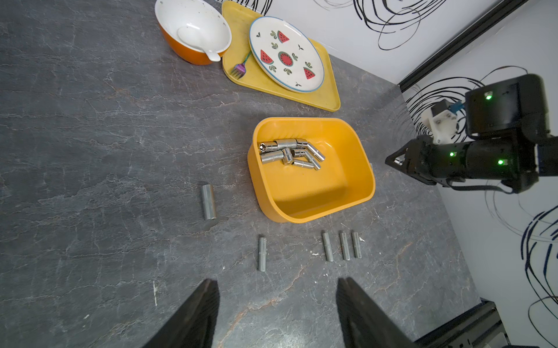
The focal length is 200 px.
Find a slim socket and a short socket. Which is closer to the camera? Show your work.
Slim socket: pixel (311, 148), depth ≈ 40.2 cm
Short socket: pixel (274, 156), depth ≈ 35.1 cm
Depths: 35.1 < 40.2
Closer: short socket
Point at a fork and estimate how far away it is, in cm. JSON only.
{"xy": [237, 73], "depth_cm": 39.1}
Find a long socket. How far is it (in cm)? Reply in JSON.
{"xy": [208, 198], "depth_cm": 28.0}
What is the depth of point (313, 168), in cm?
40.0
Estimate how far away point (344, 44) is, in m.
0.61
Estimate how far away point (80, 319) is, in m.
0.20
